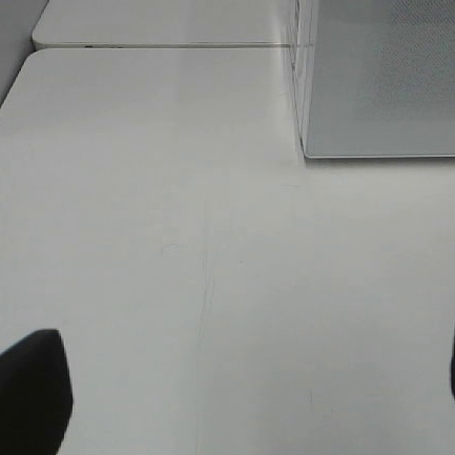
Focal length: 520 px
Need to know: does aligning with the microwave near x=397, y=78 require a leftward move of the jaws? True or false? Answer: False.
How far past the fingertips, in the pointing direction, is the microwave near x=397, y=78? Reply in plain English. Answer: The approach depth from the fingertips to the microwave near x=397, y=78 is about 384 mm.
